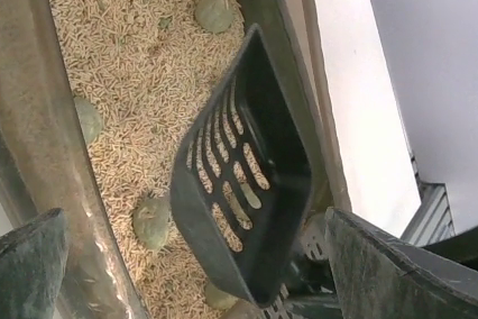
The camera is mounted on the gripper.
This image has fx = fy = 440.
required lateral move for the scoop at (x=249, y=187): Right.
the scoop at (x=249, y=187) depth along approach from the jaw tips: 7.2 centimeters.
